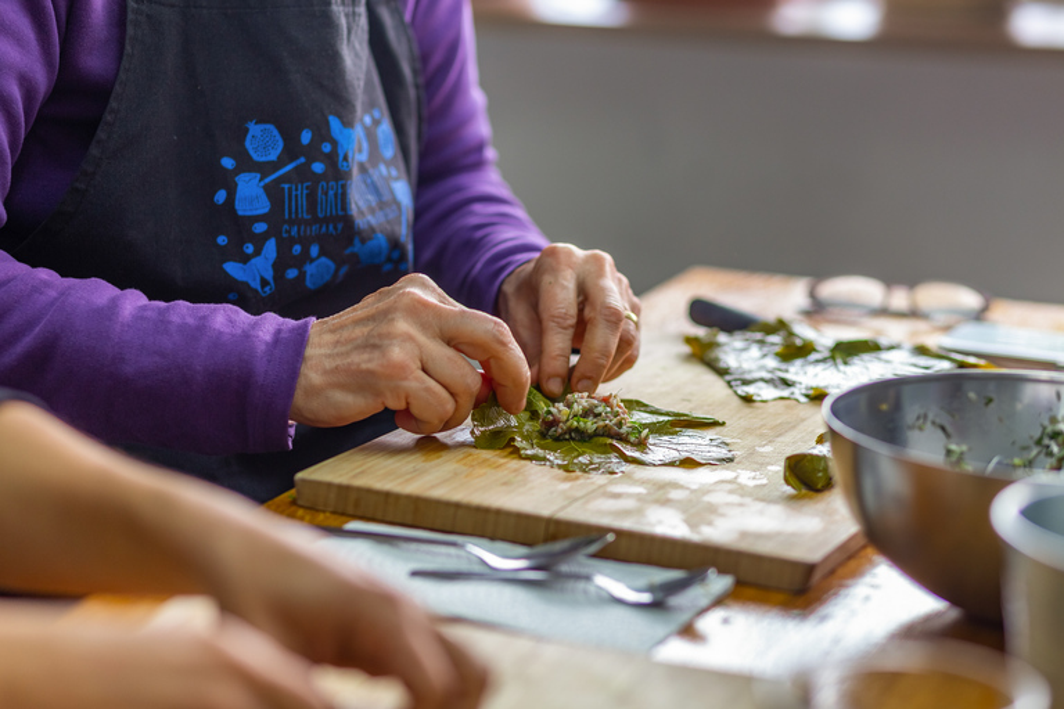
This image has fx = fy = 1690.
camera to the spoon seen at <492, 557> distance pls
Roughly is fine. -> 835mm.
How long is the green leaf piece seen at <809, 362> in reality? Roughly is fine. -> 218mm.
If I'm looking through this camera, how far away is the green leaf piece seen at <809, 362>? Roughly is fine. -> 1234mm.
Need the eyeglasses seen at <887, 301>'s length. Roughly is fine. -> 157mm.
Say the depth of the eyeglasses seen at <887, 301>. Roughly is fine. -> 1525mm.
